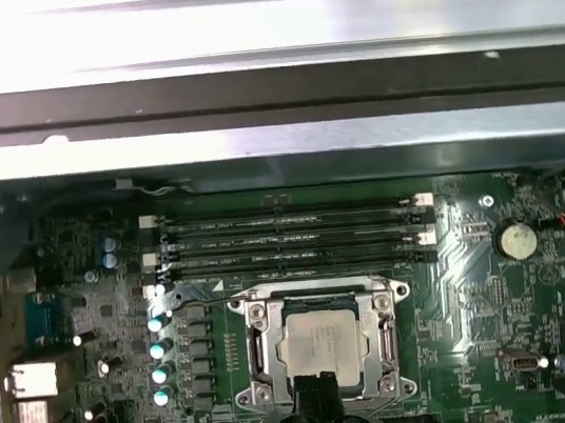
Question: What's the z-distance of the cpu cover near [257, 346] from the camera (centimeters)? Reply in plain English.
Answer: The camera is separated from the cpu cover near [257, 346] by 23.0 centimetres.

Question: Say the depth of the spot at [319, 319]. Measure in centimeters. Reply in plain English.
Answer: The spot at [319, 319] is at a depth of 22.6 centimetres.

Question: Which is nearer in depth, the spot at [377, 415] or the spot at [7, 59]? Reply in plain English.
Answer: The spot at [377, 415] and the spot at [7, 59] differ in depth, and the closer of them is the spot at [377, 415].

